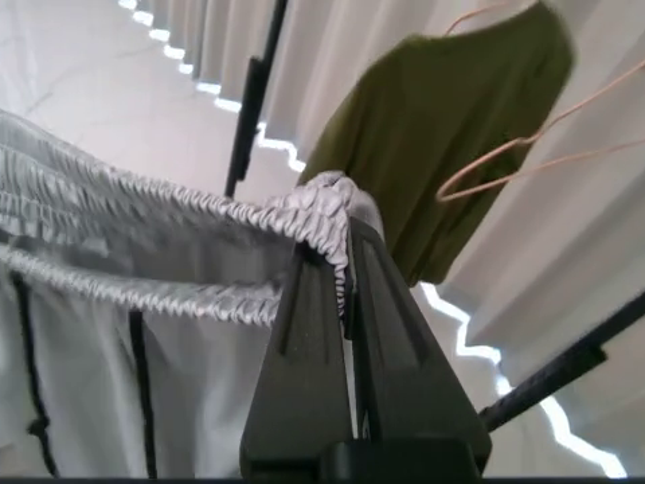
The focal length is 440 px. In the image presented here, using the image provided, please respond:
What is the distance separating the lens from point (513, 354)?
1402 mm

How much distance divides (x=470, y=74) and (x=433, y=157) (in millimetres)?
121

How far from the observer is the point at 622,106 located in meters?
1.007

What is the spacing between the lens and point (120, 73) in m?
1.952

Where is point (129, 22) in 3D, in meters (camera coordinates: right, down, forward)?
(-1.050, -1.197, 2.280)

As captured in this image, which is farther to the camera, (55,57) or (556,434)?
(55,57)

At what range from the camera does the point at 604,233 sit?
3.665 ft

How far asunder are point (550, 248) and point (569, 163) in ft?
0.762

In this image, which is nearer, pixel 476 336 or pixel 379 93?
pixel 379 93

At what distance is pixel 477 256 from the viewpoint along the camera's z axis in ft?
4.581

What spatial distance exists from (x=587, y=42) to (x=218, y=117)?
4.707 ft

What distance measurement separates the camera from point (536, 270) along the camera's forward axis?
125.0 cm

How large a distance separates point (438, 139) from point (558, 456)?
114.3 centimetres

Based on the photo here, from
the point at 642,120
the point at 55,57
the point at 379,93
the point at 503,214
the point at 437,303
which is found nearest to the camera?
the point at 379,93

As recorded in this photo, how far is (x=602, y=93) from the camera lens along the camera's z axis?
1.007m

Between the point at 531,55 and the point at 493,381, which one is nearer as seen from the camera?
the point at 531,55

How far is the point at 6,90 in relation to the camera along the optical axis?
164.5 centimetres

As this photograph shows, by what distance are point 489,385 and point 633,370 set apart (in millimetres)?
382

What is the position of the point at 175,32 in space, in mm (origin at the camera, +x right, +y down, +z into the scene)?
(-749, -1063, 2147)

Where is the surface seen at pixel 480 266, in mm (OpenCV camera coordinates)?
(501, 77, 1416)

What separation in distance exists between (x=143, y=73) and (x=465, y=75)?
1.855m

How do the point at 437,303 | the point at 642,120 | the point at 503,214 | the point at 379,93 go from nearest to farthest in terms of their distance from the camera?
the point at 379,93 < the point at 642,120 < the point at 503,214 < the point at 437,303

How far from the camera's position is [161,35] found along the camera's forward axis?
225.3 cm
